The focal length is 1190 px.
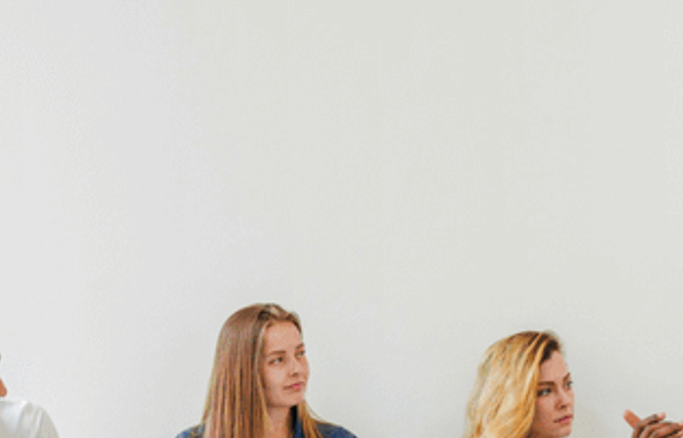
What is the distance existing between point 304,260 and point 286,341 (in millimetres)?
429

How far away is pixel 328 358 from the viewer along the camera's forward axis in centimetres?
335

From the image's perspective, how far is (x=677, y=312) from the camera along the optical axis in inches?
126

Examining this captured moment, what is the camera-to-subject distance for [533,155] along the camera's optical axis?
3.36 m

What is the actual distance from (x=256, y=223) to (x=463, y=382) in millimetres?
736

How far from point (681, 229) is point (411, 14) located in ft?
3.26

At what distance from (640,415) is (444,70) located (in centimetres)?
113

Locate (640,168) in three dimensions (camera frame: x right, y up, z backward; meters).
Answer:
(0.84, 0.14, -3.29)

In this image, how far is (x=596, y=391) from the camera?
3239 mm

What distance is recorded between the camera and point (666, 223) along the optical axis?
3.25 metres

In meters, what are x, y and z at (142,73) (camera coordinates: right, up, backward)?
(-0.55, 0.41, -3.49)

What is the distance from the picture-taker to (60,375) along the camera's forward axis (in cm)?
340

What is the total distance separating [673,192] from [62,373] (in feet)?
5.80

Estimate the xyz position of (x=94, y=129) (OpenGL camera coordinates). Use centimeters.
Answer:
(-68, 25, -348)

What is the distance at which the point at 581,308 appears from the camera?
10.7 ft

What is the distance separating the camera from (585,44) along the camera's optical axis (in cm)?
337

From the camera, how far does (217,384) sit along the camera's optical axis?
119 inches

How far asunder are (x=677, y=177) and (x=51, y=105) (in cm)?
177
